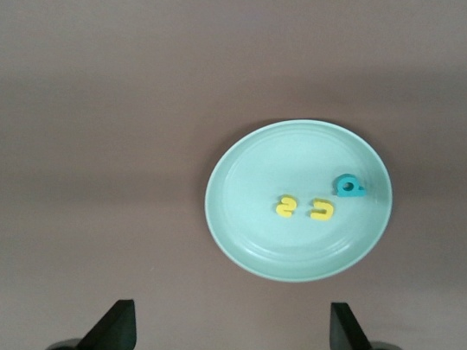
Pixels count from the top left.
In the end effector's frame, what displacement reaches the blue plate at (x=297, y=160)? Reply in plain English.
In gripper coordinates, the offset from the fingertips to the blue plate at (x=297, y=160) is 54 millimetres right, 66 millimetres up and 199 millimetres forward.
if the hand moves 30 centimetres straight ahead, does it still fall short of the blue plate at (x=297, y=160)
nope
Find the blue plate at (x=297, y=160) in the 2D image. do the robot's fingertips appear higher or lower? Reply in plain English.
The robot's fingertips are lower in the 2D image.
